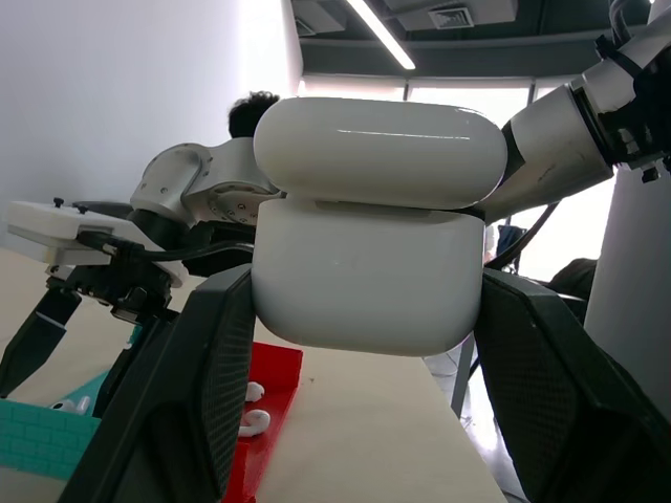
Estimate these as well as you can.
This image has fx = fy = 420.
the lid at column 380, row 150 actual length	5.0 cm
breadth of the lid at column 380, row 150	2.0 cm
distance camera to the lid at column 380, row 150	7.8 cm
